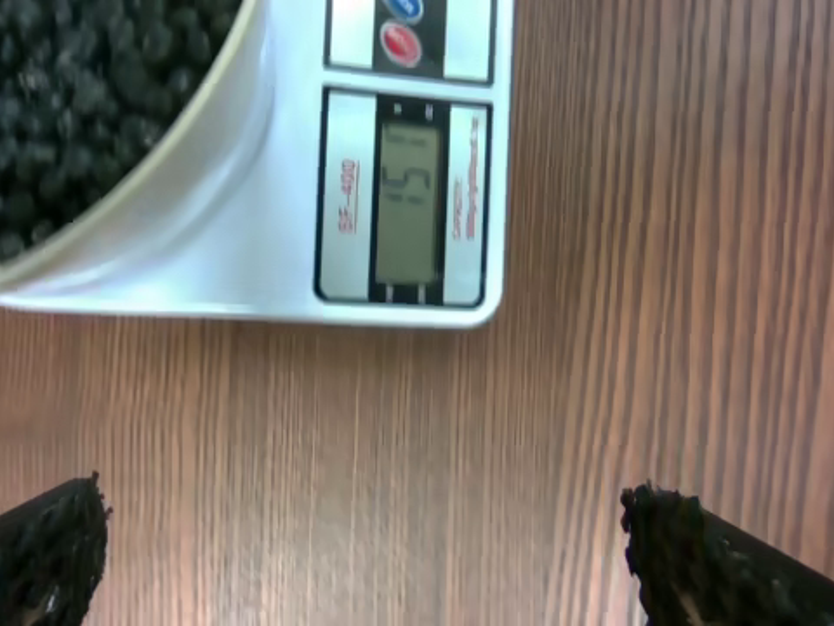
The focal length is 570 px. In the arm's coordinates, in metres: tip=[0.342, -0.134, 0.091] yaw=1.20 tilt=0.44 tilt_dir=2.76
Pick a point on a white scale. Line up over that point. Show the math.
White scale: pixel (350, 235)
Spot straight below the gripper: (376, 406)
Offset right in the image ≈ -0.008 m
Offset up in the image ≈ 0.057 m
Image right, in the arm's axes = (cos(yaw), sin(yaw)) = (cos(1.20), sin(1.20)) = (0.362, 0.932)
Image up, in the arm's axes = (-sin(yaw), cos(yaw)) = (-0.932, 0.362)
Move = offset right × image right + offset up × image up = -0.008 × (0.362, 0.932) + 0.057 × (-0.932, 0.362) = (-0.056, 0.013) m
Target = tip + move = (0.342, -0.134) + (-0.056, 0.013) = (0.286, -0.121) m
Distance to move = √((-0.056)² + 0.013²) = 0.057 m
Already lined up (within 0.02 m)? 0.057 ≥ 0.02, so no
